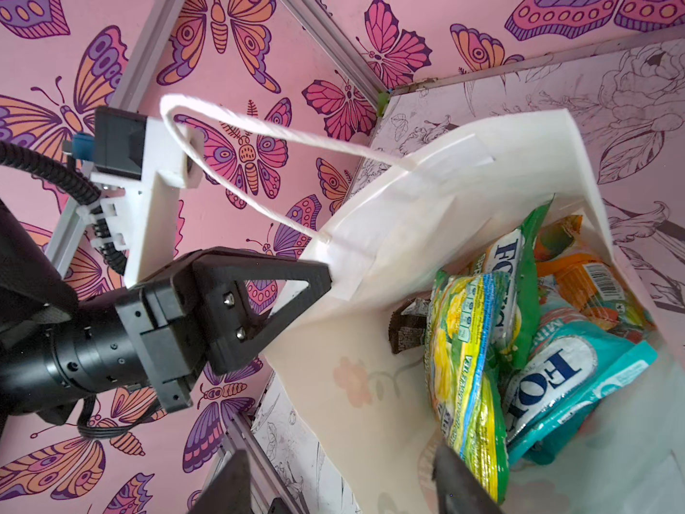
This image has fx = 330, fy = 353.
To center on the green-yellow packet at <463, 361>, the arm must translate right.
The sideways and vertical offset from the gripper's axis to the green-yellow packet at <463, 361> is 8.2 cm to the right and 5.1 cm down.
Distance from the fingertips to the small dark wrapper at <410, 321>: 25.0 cm.
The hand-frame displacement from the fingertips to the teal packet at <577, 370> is 13.7 cm to the right, 3.8 cm down and 8.1 cm forward.
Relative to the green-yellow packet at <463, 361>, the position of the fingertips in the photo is lower.
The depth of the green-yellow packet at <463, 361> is 21.2 cm.
